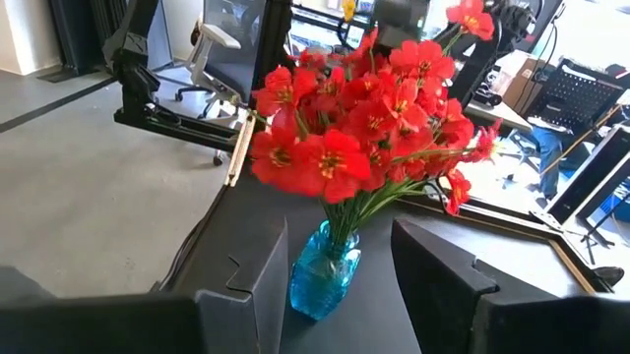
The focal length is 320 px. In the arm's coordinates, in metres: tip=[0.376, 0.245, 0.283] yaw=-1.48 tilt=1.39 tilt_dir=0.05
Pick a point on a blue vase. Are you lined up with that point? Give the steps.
Blue vase: at (320, 275)
Spot straight below the gripper: below the image
Gap right in the image: about 0.038 m
Gap up in the image: about 0.160 m
Image right, in the arm's axes = (cos(yaw), sin(yaw)) = (cos(-1.48), sin(-1.48)) = (0.091, -0.996)
Image up, in the arm's axes = (-sin(yaw), cos(yaw)) = (0.996, 0.091)
Move = gap right * image right + gap up * image up = 0.038 * (0.091, -0.996) + 0.160 * (0.996, 0.091) = (0.163, -0.023) m
Target = tip + move = (0.376, 0.245) + (0.163, -0.023) = (0.539, 0.222) m
Distance to move = sqrt(0.163^2 + (-0.023)^2) = 0.165 m
Lined up (within 0.02 m)? 0.165 >= 0.02, so no
